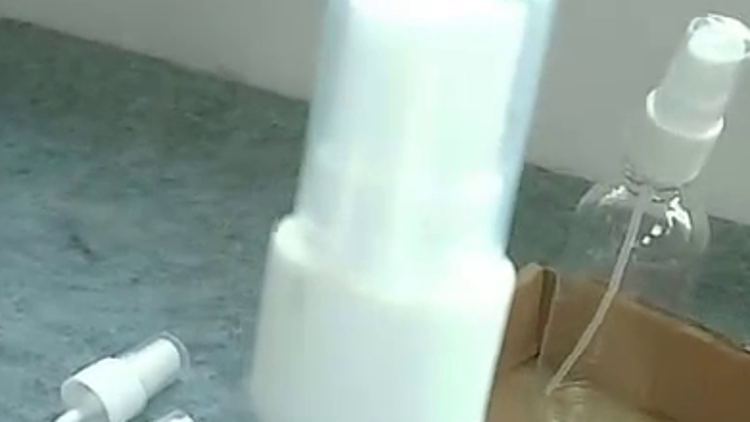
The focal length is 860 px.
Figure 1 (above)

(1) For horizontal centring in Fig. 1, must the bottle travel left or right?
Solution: Left.
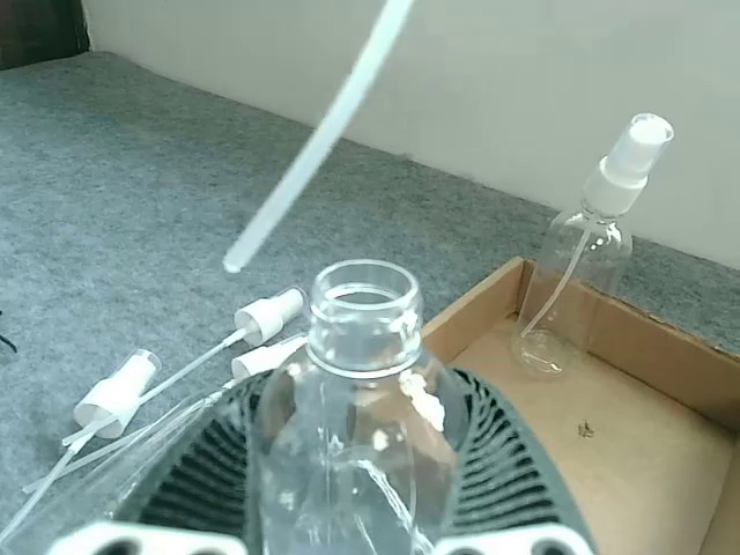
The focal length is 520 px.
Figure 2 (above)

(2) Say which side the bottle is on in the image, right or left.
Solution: Right.
